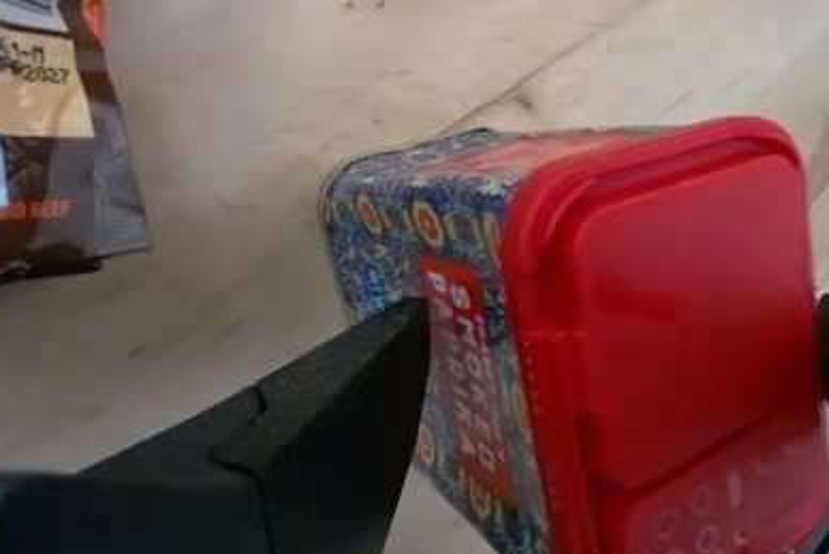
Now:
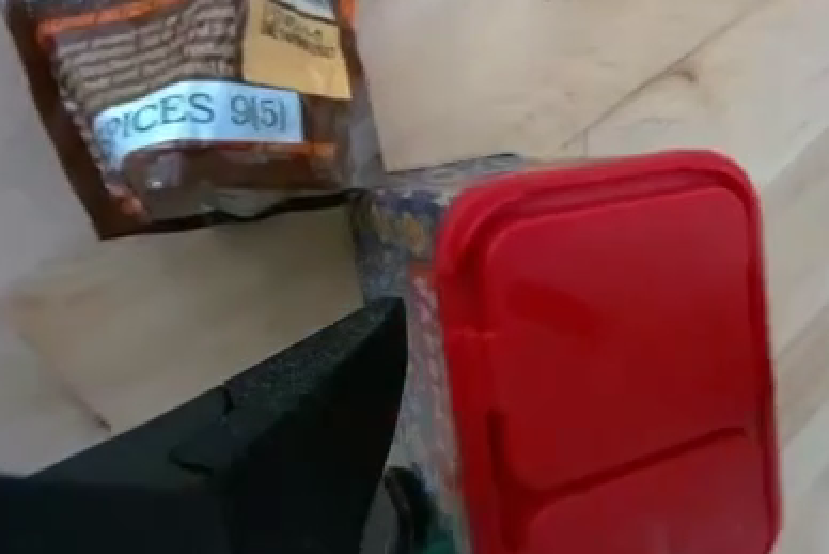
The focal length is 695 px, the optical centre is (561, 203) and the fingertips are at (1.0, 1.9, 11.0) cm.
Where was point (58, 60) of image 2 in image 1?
out of view
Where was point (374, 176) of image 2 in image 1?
[136, 234]
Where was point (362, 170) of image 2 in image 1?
[112, 229]
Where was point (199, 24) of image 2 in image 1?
out of view
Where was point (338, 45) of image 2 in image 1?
[73, 66]
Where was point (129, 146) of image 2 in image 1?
out of view
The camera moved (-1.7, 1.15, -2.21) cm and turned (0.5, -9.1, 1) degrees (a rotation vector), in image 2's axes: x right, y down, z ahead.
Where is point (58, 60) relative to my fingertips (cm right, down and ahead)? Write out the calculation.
In image 1: out of view, so can't triangulate
Depth ≈ 11.4 cm
Right of the camera ≈ -8.4 cm
Down from the camera ≈ -2.4 cm
Offset = (right, down, depth) - fingertips = (-8.4, -2.4, 11.4) - (1.0, 1.9, 11.0) = (-9.4, -4.3, 0.4) cm
Between the fingers? no
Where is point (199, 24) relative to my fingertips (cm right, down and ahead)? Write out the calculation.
In image 1: out of view, so can't triangulate
Depth ≈ 10.9 cm
Right of the camera = (x - centre x) · depth / focal length = (199 - 561) · 10.9 / 695 = -5.7 cm
Down from the camera = (y - centre y) · depth / focal length = (24 - 203) · 10.9 / 695 = -2.8 cm
Offset = (right, down, depth) - fingertips = (-5.7, -2.8, 10.9) - (1.0, 1.9, 11.0) = (-6.7, -4.7, -0.1) cm
Between the fingers? no
